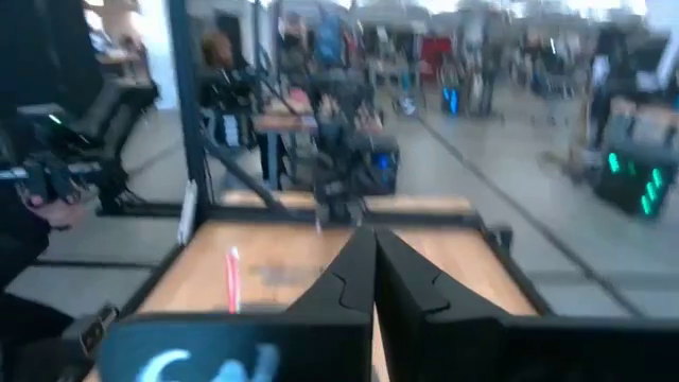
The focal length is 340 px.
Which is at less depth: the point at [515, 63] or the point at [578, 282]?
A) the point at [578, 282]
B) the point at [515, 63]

A)

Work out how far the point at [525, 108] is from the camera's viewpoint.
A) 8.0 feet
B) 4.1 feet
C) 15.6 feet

C)

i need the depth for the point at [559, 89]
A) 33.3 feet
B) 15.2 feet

B)

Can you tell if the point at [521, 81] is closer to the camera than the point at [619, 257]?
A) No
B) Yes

A)

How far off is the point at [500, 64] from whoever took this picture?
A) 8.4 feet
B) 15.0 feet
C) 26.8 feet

B)

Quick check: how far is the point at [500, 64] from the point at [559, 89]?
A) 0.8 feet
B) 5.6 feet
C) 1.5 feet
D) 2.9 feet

D)

